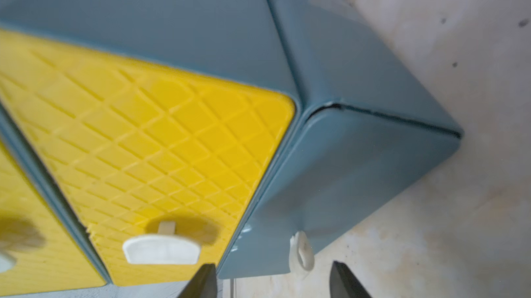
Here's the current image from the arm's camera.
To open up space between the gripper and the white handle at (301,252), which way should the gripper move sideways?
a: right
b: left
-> b
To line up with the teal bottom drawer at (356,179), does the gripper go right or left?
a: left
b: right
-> b
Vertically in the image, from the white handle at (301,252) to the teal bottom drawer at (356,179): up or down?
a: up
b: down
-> a
